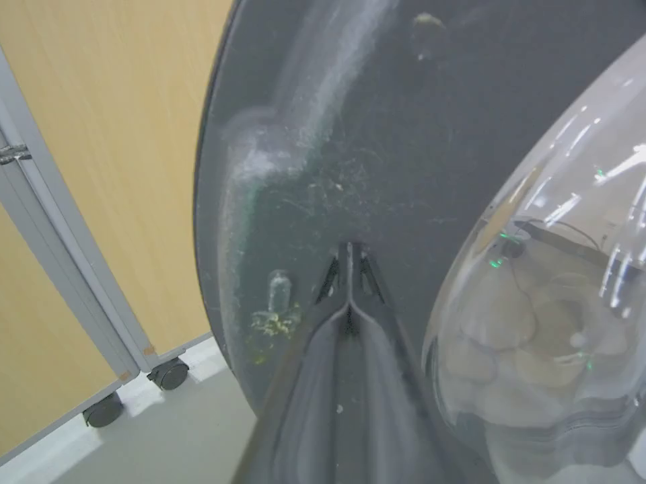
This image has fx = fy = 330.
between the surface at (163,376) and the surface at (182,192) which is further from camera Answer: The surface at (163,376).
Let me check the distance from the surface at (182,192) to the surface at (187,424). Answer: About 17.4 inches.
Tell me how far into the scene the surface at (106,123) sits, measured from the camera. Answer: About 20.1 inches.
